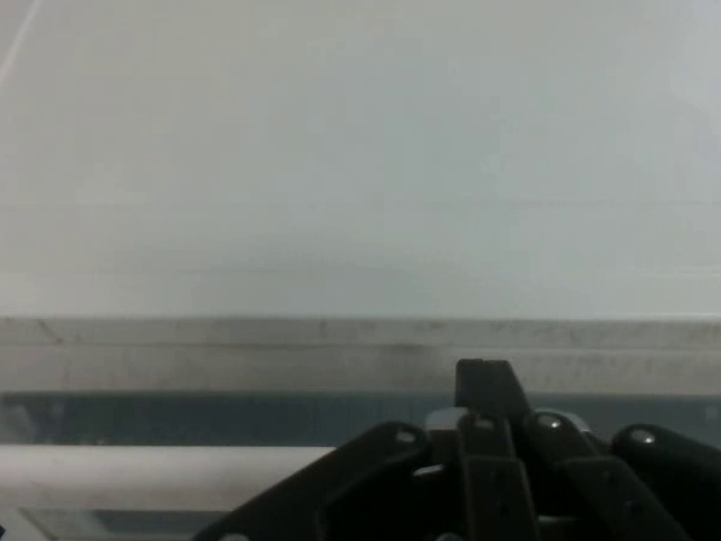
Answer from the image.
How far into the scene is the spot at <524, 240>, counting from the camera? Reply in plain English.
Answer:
The depth is 268 mm.
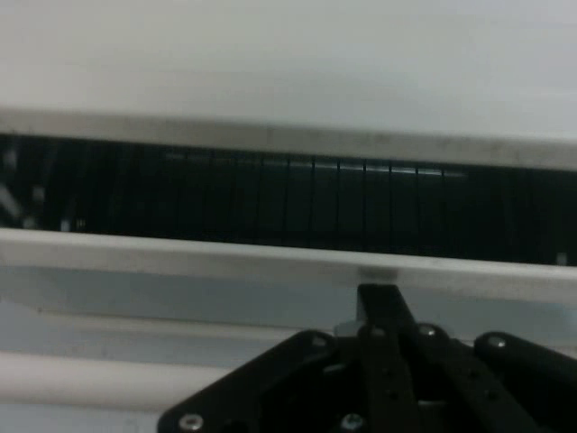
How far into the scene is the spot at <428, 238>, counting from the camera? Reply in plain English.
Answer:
The depth is 471 mm.
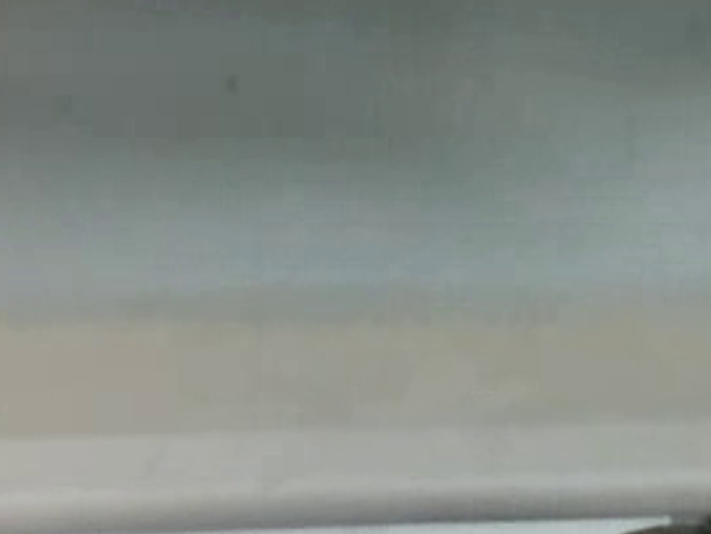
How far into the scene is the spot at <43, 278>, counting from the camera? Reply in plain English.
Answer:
The depth is 365 mm.
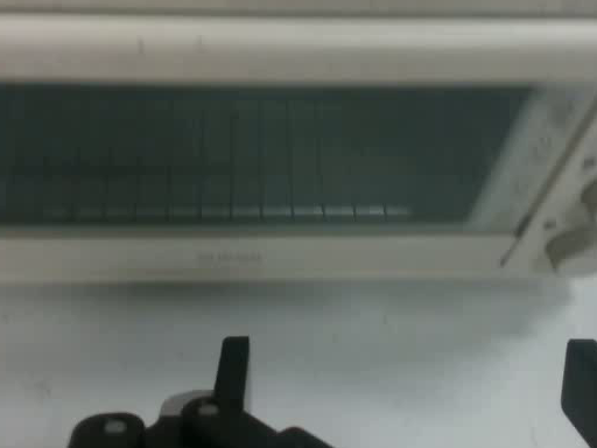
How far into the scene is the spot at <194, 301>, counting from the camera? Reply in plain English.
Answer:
The depth is 518 mm.
